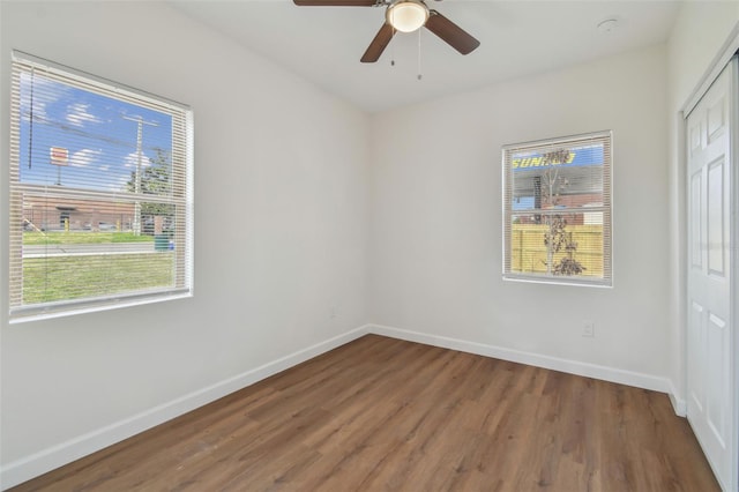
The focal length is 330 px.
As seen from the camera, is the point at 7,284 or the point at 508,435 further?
the point at 508,435

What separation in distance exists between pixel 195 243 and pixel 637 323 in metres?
3.67

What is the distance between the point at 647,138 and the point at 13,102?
14.0 feet

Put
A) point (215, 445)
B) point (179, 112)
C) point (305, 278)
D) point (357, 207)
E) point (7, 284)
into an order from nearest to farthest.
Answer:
point (7, 284) → point (215, 445) → point (179, 112) → point (305, 278) → point (357, 207)

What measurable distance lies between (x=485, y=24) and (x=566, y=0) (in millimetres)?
520

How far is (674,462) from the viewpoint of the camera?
1.87 meters

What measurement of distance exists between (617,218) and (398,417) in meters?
2.48

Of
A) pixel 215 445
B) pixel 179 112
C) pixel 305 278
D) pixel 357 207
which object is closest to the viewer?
pixel 215 445

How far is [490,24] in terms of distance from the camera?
96.9 inches

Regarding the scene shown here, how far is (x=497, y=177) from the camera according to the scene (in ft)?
11.2

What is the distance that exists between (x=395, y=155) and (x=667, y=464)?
3565 mm

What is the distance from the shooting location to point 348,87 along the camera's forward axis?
3.54 metres

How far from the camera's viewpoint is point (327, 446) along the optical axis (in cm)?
204

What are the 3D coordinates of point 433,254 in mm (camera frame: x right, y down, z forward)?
(753, 102, 3855)

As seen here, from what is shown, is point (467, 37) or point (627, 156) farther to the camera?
point (627, 156)

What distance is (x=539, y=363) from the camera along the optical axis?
3.21 metres

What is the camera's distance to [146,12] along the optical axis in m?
2.16

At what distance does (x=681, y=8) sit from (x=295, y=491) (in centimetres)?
381

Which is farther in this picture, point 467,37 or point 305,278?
point 305,278

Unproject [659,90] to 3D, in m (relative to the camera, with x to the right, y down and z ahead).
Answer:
(2.37, -1.27, 2.68)

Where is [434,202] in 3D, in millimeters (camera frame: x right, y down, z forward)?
(763, -506, 3834)

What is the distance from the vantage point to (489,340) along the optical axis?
11.5 ft

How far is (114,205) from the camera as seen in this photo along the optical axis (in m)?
2.07
